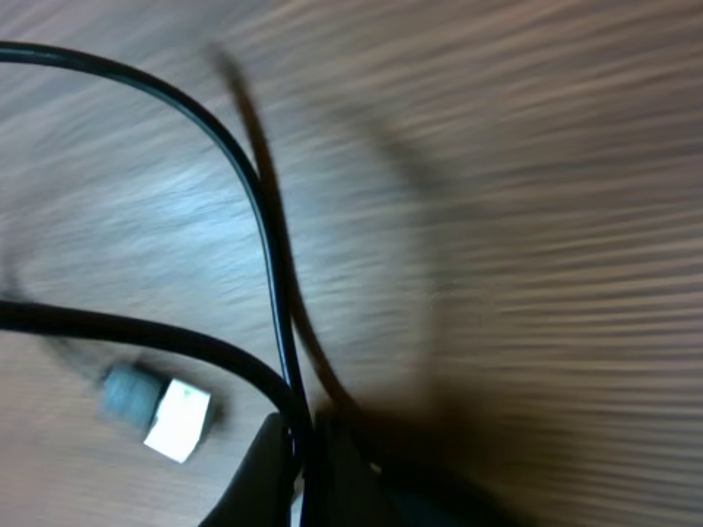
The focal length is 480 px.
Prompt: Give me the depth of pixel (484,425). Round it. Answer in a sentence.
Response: The range from the camera to pixel (484,425) is 8 cm.

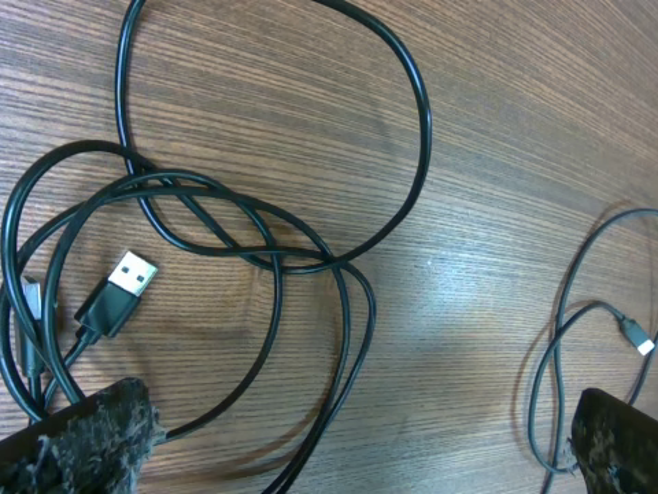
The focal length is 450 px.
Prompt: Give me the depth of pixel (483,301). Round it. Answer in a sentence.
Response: The range from the camera to pixel (483,301) is 26 cm.

